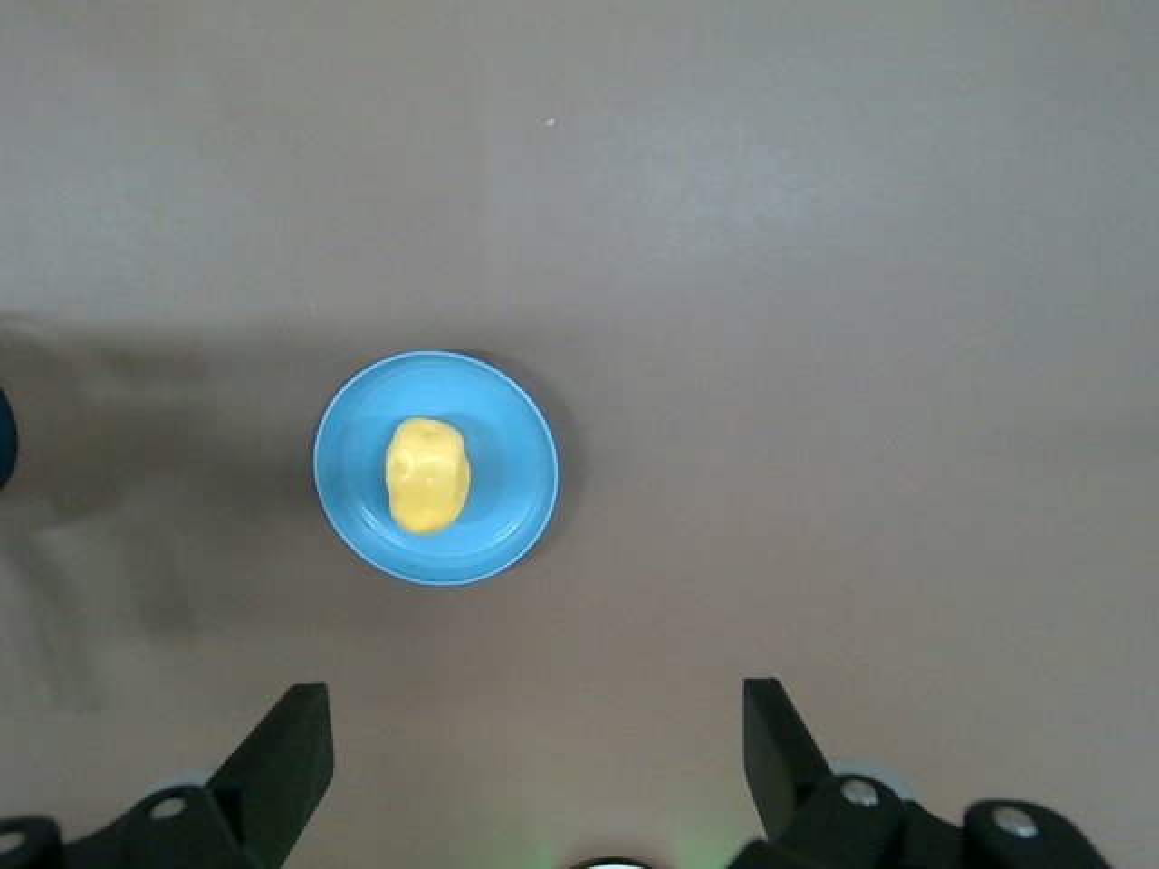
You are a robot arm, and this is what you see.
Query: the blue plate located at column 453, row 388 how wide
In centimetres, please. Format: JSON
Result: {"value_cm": 19.7}
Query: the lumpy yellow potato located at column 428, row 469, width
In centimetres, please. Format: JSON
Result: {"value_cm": 6.4}
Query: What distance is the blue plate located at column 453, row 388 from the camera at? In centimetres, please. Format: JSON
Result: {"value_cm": 56.4}
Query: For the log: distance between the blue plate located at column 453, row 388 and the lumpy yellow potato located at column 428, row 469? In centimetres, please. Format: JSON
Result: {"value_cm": 7.2}
